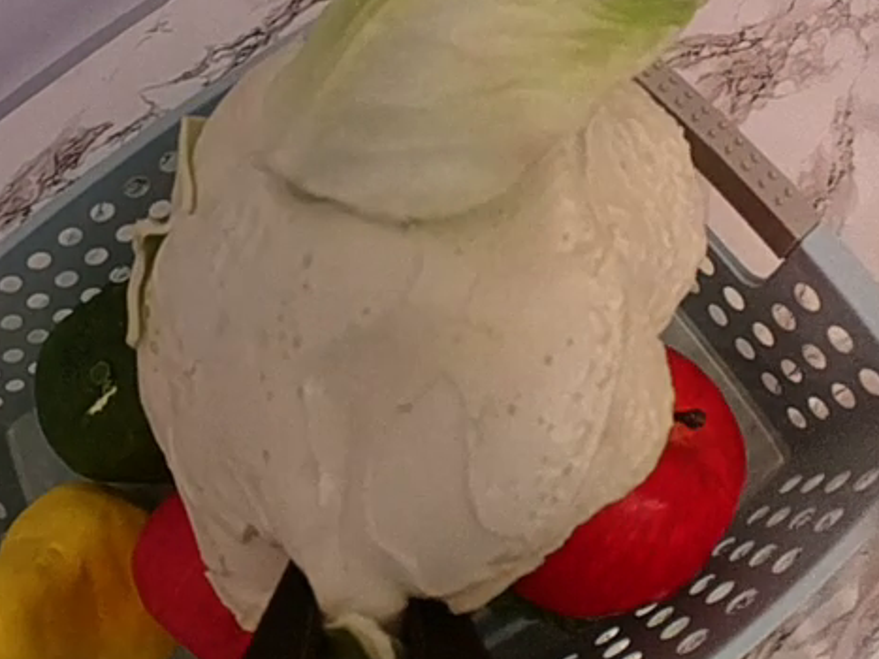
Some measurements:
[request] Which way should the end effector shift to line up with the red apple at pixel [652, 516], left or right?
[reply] right
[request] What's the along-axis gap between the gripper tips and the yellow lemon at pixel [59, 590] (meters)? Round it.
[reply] 0.03 meters
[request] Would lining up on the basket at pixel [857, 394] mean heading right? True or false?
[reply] true
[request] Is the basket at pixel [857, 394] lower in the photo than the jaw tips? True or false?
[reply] false
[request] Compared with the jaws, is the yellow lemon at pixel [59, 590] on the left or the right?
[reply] left
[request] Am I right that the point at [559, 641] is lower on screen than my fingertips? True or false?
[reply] true
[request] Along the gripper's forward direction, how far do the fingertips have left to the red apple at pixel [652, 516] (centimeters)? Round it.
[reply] 2 centimeters
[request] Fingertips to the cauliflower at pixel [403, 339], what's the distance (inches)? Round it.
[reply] 2 inches
